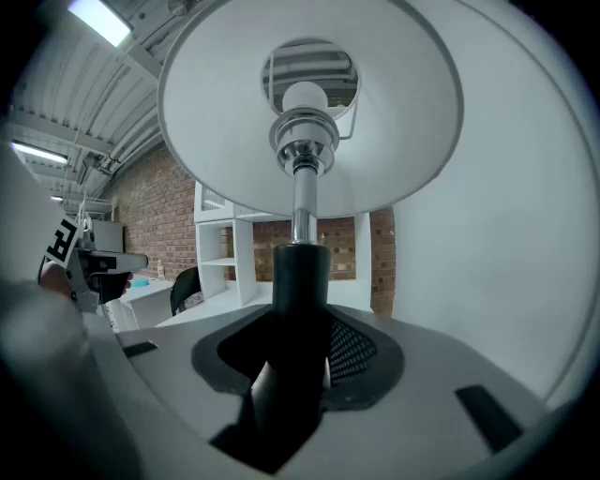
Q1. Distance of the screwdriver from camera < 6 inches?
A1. Not in frame

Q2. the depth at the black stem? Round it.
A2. 3 inches

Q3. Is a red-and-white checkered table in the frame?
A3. No

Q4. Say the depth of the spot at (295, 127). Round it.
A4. 4 inches

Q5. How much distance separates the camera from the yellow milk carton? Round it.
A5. Not visible

